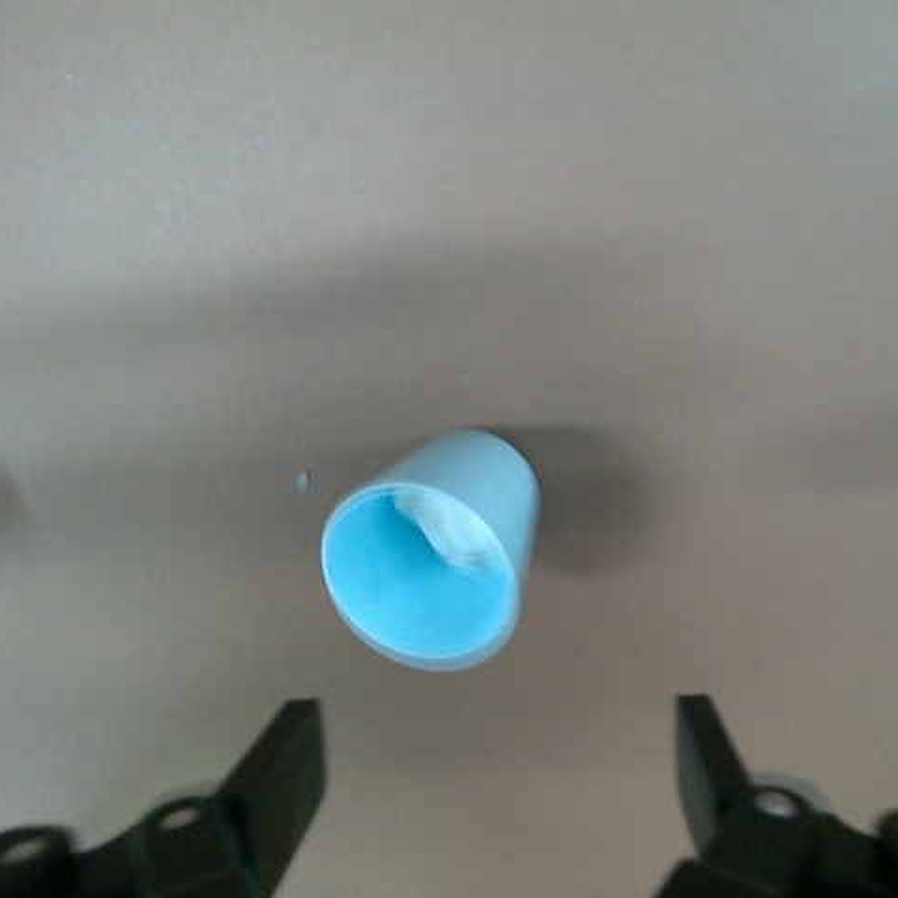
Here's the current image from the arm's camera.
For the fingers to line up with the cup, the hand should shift 41 mm to the left.
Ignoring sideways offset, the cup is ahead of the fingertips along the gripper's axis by 149 mm.
